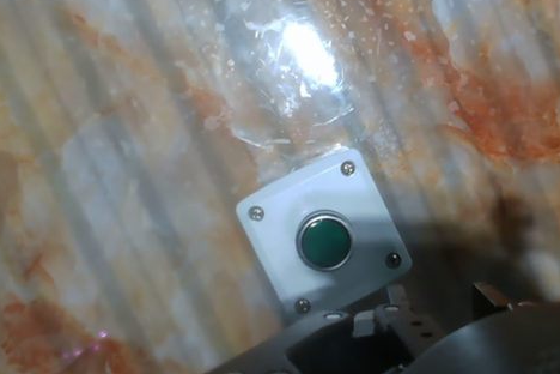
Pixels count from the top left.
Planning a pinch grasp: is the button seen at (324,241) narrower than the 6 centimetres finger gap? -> Yes
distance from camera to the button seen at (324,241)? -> Seen from the camera, the button seen at (324,241) lies at a depth of 26.5 centimetres.
